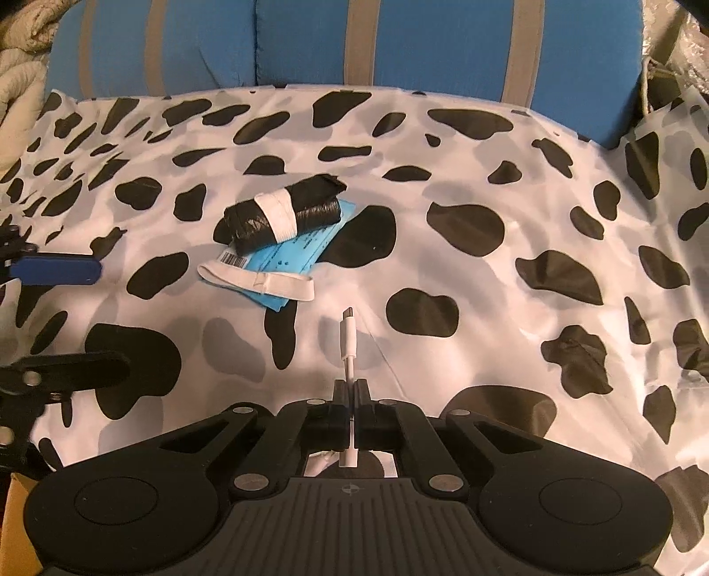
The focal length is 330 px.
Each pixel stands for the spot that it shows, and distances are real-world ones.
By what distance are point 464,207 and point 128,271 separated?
32.0cm

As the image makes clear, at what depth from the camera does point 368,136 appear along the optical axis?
0.368m

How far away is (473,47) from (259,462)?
0.483 metres

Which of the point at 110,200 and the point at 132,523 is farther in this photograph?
the point at 110,200

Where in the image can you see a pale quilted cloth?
(17, 75)

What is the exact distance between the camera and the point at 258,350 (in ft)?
0.718

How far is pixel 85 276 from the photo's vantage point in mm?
143

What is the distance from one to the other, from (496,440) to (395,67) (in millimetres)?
468

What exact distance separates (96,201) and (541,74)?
598 millimetres

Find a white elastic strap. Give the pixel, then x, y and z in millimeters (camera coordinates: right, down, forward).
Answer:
(262,278), at (-64, -21, 234)

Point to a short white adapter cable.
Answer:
(348, 336)

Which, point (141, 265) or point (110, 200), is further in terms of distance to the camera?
point (110, 200)

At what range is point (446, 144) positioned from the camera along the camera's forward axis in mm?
332

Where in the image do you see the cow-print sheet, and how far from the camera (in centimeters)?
(443,265), 23.8 centimeters

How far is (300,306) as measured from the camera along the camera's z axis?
0.237 meters

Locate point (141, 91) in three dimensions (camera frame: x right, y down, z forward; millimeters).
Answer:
(-409, -421, 447)

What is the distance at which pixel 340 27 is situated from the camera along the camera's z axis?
341 mm

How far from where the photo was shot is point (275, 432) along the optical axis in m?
0.079

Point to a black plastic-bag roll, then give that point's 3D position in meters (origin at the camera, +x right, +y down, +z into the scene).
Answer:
[283, 212], at (-0.049, -0.070, 0.234)

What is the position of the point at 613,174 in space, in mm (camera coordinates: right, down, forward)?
(358, -181, 318)

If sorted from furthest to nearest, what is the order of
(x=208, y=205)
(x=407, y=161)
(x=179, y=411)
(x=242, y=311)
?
(x=407, y=161), (x=208, y=205), (x=242, y=311), (x=179, y=411)

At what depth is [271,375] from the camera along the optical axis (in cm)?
20.8

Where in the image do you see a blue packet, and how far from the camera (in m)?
(288,265), 0.247 m
